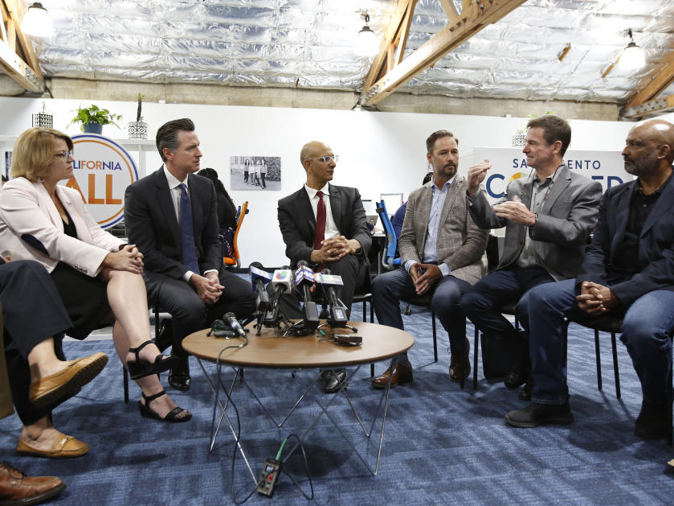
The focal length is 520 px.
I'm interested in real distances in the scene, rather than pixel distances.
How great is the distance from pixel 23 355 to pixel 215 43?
6883mm

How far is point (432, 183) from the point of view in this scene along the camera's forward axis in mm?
3041

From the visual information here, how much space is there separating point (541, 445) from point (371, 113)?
7.58 meters

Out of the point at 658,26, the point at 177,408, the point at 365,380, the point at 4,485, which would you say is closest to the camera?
the point at 4,485

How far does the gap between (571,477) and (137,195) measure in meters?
2.26

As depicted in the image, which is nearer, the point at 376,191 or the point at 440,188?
the point at 440,188

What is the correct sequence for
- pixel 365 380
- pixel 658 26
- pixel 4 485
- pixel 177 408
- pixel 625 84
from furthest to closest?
pixel 625 84 → pixel 658 26 → pixel 365 380 → pixel 177 408 → pixel 4 485

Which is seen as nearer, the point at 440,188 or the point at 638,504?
the point at 638,504

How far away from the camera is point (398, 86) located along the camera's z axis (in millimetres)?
7787

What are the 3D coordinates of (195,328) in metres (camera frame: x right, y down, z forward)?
(-0.67, 0.36, 2.46)

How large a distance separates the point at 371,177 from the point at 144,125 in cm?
497

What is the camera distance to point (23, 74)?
7183mm

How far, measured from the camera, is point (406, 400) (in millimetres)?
2509

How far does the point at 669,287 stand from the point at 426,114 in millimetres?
7432

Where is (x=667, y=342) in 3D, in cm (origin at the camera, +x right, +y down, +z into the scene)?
(121, 33, 188)

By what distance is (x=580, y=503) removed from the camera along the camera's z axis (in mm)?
1536

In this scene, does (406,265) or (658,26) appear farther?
(658,26)

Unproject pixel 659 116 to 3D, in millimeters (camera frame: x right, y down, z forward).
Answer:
(5955, -2524, 9513)

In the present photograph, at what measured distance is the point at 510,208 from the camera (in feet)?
7.83

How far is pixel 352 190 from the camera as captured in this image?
10.4ft

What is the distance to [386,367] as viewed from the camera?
310 centimetres

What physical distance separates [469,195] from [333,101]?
6784 mm

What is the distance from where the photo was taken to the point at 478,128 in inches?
360
